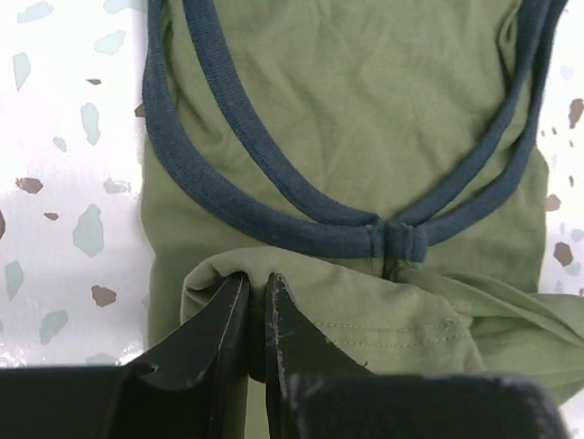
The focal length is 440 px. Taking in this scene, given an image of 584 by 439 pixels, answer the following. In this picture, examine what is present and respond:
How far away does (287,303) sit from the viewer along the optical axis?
111 millimetres

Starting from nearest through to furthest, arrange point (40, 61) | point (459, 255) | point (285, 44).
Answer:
point (40, 61), point (285, 44), point (459, 255)

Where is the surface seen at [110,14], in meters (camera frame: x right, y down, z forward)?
(-0.080, -0.090, 0.186)

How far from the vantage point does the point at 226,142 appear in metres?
0.199

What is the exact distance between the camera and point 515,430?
0.032m

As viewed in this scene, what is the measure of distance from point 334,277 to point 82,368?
142 millimetres

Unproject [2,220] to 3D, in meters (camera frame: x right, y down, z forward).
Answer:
(-0.117, 0.000, 0.173)

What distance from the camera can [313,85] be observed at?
22.7 centimetres

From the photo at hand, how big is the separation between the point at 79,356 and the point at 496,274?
0.235 meters

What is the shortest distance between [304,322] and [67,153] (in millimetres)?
138

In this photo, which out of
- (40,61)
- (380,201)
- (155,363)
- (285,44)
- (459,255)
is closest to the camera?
(155,363)

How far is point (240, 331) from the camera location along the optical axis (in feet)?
0.304

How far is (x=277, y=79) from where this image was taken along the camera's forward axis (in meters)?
0.219

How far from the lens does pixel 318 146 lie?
9.04 inches

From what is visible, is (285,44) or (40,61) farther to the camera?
(285,44)

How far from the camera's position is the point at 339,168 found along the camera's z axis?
9.25 inches

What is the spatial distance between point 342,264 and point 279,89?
3.73 inches

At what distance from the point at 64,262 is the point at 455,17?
25.6 cm

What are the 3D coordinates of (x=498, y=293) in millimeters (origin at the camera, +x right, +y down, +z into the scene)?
(106, 38, 227)

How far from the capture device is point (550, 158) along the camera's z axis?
0.304m

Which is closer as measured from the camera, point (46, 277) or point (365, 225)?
point (46, 277)

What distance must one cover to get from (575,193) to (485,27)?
0.138m
